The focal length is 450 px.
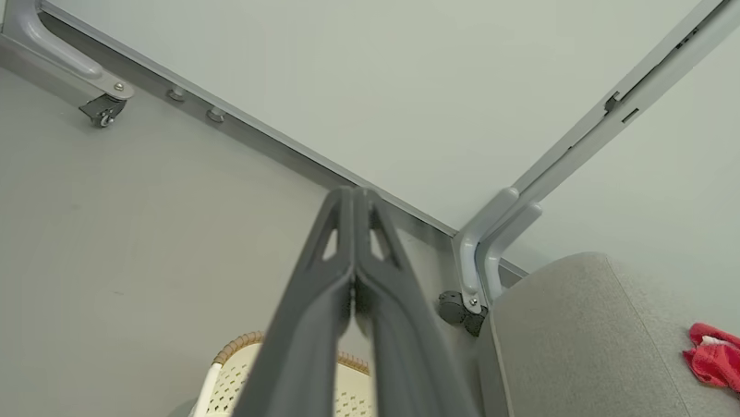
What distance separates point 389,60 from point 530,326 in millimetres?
522

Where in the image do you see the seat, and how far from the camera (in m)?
[577, 397], 0.600 m

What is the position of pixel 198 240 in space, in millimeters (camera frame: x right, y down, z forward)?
(-283, 53, 721)

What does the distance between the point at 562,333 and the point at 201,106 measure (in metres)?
0.825

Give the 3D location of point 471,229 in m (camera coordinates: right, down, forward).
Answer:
(0.230, 0.048, 1.034)

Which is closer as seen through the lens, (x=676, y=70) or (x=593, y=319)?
(x=593, y=319)

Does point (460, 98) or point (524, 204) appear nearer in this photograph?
point (460, 98)

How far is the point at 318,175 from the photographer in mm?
1048

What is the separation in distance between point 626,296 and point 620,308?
2.8cm

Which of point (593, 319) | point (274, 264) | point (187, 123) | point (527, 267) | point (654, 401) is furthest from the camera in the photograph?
point (527, 267)

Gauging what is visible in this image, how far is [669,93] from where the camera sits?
85.0 cm

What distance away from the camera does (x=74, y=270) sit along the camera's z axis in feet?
1.858

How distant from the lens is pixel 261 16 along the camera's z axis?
2.570 ft

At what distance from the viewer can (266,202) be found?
2.893ft

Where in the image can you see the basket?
(218, 406)

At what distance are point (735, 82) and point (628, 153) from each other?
0.690 ft

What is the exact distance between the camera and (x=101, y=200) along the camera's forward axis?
0.661 meters

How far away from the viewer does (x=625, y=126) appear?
89.0cm

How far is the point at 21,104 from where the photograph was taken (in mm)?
688
